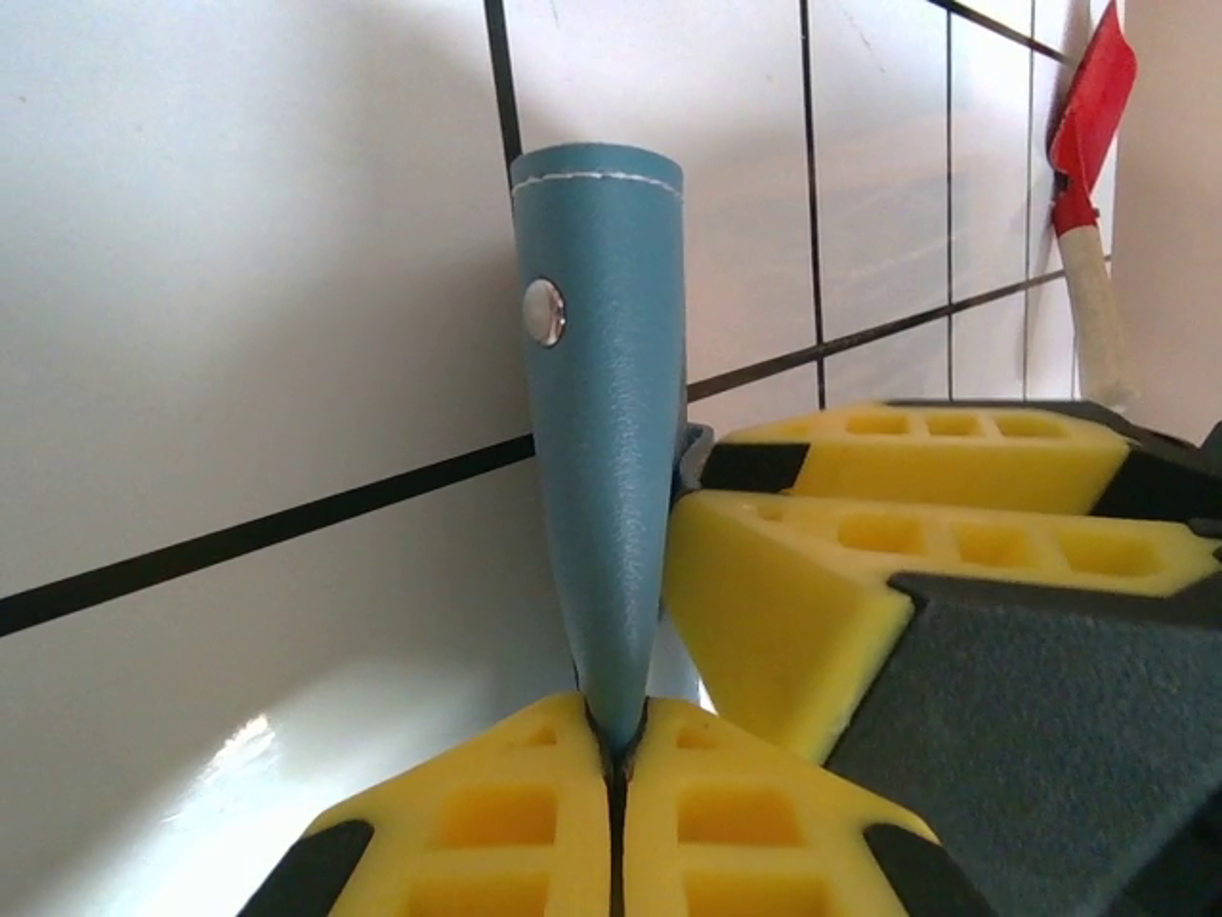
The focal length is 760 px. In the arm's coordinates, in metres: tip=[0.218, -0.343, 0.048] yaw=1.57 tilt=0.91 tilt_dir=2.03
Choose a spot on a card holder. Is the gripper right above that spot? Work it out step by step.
Card holder: at (596, 480)
Spot straight below the gripper: (433, 664)
Offset right in the picture ≈ -0.013 m (as if seen from straight overhead; perspective puts the point's pixel right of the landing spot)
Offset up in the picture ≈ 0.034 m
Picture right, in the arm's axes = (cos(yaw), sin(yaw)) = (cos(1.57), sin(1.57)) = (0.001, 1.000)
Picture up, in the arm's axes = (-sin(yaw), cos(yaw)) = (-1.000, 0.001)
Move = offset right × picture right + offset up × picture up = -0.013 × (0.001, 1.000) + 0.034 × (-1.000, 0.001) = (-0.034, -0.013) m
Goal = tip + move = (0.218, -0.343) + (-0.034, -0.013) = (0.184, -0.356) m
Distance to move = √((-0.034)² + (-0.013)²) = 0.036 m
Lined up (within 0.02 m)? 0.036 ≥ 0.02, so no
